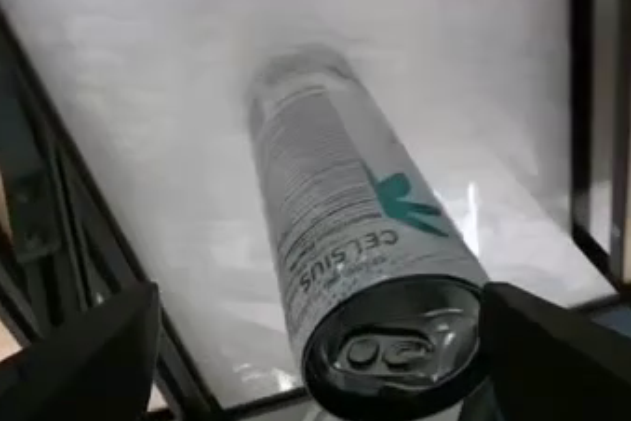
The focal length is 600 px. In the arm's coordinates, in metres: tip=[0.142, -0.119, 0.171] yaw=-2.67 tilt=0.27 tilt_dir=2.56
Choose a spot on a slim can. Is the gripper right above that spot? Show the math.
Slim can: pixel (380, 276)
Where the gripper would land: (225, 11)
Error right in the picture ≈ 0.023 m
Error up in the picture ≈ -0.021 m
Picture right, in the arm's axes = (cos(yaw), sin(yaw)) = (cos(-2.67), sin(-2.67)) = (-0.891, -0.454)
Picture up, in the arm's axes = (-sin(yaw), cos(yaw)) = (0.454, -0.891)
Move = error right * picture right + error up * picture up = 0.023 * (-0.891, -0.454) + (-0.021) * (0.454, -0.891) = (-0.030, 0.008) m
Target = tip + move = (0.142, -0.119) + (-0.030, 0.008) = (0.112, -0.111) m
Length of the move = sqrt((-0.030)^2 + 0.008^2) = 0.031 m
Lined up (within 0.02 m)? 0.031 >= 0.02, so no
